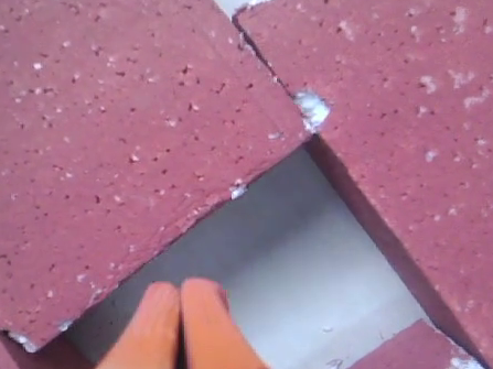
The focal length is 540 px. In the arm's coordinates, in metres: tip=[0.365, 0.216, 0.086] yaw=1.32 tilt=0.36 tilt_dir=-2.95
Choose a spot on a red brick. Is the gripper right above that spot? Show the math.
Red brick: pixel (56, 94)
Going straight down, the gripper lands at: (219, 249)
Error right in the picture ≈ -0.050 m
Error up in the picture ≈ 0.056 m
Picture right, in the arm's axes = (cos(yaw), sin(yaw)) = (cos(1.32), sin(1.32)) = (0.248, 0.969)
Picture up, in the arm's axes = (-sin(yaw), cos(yaw)) = (-0.969, 0.248)
Move = error right × picture right + error up × picture up = -0.050 × (0.248, 0.969) + 0.056 × (-0.969, 0.248) = (-0.067, -0.035) m
New position = tip + move = (0.365, 0.216) + (-0.067, -0.035) = (0.298, 0.181) m
Length of the move = √((-0.067)² + (-0.035)²) = 0.076 m
Lined up (within 0.02 m)? 0.076 ≥ 0.02, so no
